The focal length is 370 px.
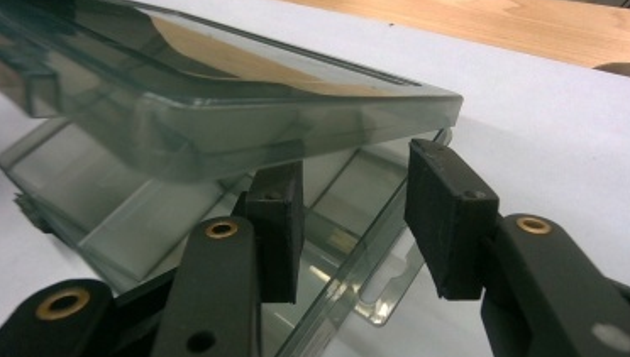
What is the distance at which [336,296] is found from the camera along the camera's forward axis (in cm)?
12.2

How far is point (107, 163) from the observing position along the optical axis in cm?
19.7

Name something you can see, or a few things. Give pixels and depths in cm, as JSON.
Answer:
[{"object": "tray", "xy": [124, 222], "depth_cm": 16.2}]

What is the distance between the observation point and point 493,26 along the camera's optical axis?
0.27 meters

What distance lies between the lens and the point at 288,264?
3.15 inches

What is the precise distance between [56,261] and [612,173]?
0.932ft

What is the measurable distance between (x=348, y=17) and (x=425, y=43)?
0.07 metres

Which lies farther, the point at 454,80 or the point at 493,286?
the point at 454,80

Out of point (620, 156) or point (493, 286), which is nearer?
point (493, 286)

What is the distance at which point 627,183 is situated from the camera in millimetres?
159

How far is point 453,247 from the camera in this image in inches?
3.03

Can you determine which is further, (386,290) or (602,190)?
(602,190)

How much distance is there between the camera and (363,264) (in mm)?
126

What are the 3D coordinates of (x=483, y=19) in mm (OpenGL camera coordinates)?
(132, 124, -281)

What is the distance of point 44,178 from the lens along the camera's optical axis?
0.21 m

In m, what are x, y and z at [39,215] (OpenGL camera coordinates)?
(-0.131, -0.018, -0.179)

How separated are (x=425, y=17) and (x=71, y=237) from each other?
0.942 feet

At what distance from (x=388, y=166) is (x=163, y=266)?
127mm
